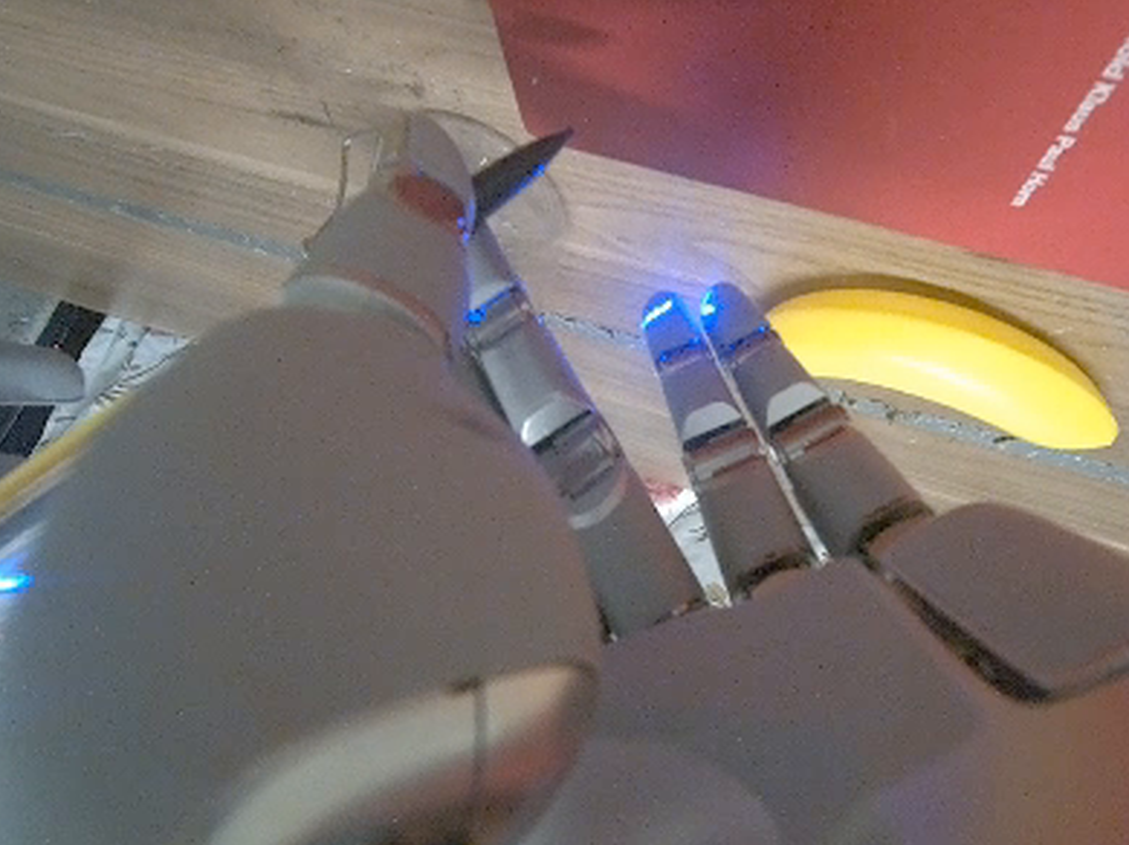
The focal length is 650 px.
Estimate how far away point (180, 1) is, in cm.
23.8
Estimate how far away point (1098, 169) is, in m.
0.15
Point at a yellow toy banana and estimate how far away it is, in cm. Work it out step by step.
Location: (948, 366)
Edge pixels: (777, 306), (1109, 408)
Apparent size = sqrt((1109 - 777)^2 + (408 - 306)^2) = 347 px
Actual size: about 14.0 cm
Depth = focal length * actual size / apparent size = 650 * 14.0 / 347 = 26.2 cm
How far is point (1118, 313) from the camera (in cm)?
23.6
